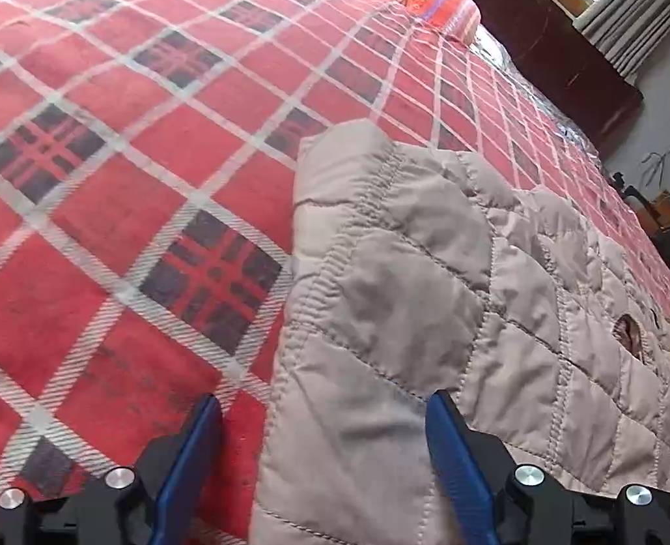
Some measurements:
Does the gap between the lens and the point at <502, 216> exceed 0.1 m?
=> Yep.
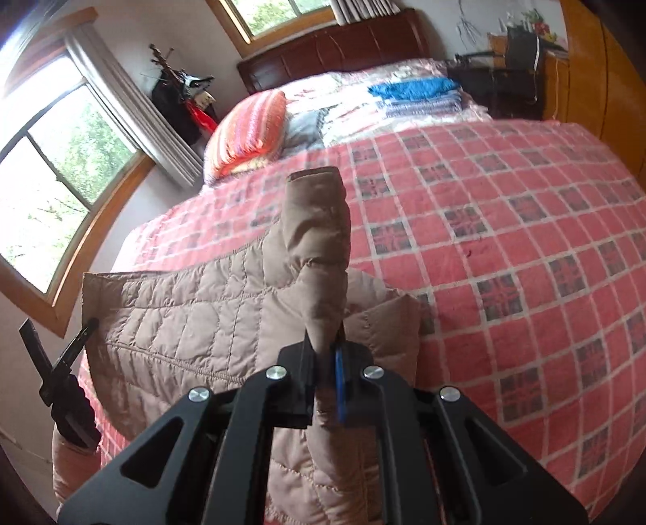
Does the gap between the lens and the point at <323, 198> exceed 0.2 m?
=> Nope.
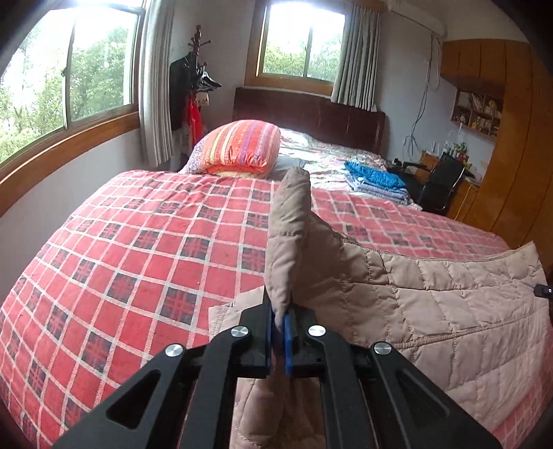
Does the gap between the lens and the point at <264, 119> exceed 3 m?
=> Nope.
